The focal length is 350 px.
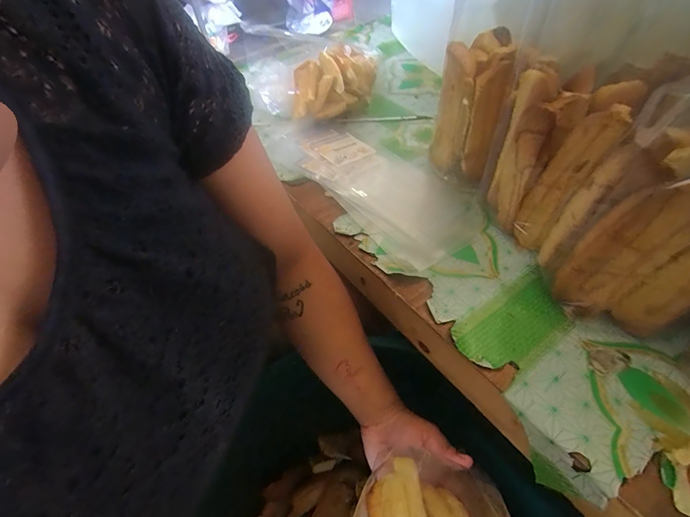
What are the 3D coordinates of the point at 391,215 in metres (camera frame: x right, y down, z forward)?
(0.055, -0.051, 0.422)

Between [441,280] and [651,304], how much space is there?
168 mm

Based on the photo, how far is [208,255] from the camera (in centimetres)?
19.3

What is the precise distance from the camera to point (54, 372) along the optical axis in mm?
136

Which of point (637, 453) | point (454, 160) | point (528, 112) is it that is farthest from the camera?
point (454, 160)

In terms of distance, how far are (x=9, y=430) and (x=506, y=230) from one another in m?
0.414

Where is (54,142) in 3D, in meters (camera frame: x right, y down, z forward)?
(-0.117, -0.047, 0.142)

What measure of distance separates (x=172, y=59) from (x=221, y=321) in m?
0.144

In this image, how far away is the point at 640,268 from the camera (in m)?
0.274

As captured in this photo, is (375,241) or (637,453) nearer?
(637,453)

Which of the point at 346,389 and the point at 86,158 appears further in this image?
the point at 346,389

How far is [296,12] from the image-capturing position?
2119 millimetres

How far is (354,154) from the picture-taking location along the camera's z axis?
505 millimetres

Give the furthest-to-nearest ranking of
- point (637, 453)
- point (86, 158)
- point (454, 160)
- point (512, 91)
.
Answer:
point (454, 160) > point (512, 91) > point (637, 453) > point (86, 158)

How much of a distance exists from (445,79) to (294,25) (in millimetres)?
2210

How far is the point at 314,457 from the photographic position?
57.0 centimetres

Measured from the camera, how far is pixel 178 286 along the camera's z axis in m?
0.177

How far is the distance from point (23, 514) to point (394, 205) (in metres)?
0.388

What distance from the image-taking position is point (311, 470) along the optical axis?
56.3 cm

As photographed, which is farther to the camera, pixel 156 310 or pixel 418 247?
pixel 418 247

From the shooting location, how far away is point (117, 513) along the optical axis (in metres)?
0.149

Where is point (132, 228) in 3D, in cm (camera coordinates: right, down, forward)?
(-9.7, -1.4, 16.2)

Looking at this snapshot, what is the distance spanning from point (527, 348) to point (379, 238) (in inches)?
7.05
